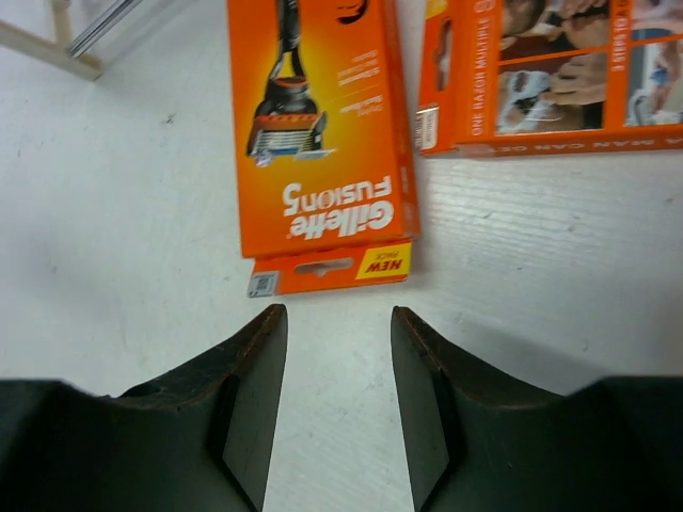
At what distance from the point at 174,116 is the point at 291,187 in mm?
143

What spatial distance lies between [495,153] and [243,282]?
6.65 inches

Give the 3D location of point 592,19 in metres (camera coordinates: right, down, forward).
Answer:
(0.098, -0.091, 0.161)

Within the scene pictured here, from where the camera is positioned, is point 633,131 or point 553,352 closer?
point 633,131

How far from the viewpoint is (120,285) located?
13.14 inches

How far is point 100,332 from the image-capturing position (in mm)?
344

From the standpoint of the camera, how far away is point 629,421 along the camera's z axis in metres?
0.031

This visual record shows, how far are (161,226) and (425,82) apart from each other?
0.701 ft

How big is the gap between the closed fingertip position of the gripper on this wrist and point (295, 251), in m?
0.083

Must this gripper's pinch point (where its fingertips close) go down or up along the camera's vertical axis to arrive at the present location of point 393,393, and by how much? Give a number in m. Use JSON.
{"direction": "down", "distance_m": 0.054}

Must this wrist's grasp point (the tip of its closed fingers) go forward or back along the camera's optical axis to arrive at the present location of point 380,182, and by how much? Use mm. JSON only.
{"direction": "forward", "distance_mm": 53}

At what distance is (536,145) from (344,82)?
9.9 cm

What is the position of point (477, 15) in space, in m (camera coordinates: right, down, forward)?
(0.061, -0.105, 0.183)

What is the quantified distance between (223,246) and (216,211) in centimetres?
2.5

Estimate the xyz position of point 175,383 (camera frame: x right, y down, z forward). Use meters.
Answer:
(-0.031, 0.024, 0.078)

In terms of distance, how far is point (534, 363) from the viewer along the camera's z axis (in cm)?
18.9

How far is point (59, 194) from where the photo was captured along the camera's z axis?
382 mm

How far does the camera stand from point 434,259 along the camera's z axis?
21.3 cm

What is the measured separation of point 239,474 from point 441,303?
0.480 feet

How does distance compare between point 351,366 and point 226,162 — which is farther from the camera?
point 226,162

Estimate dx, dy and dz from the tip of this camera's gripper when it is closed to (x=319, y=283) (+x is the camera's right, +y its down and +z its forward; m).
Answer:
(-0.007, -0.004, 0.070)

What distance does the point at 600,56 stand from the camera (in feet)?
0.524

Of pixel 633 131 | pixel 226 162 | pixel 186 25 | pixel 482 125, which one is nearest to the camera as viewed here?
pixel 633 131

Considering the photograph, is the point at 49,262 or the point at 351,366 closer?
the point at 351,366

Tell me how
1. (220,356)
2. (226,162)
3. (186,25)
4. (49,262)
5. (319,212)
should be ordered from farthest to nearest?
(49,262) → (186,25) → (226,162) → (319,212) → (220,356)

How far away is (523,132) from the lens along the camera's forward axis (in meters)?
0.173

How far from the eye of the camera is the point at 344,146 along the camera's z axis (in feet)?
0.702
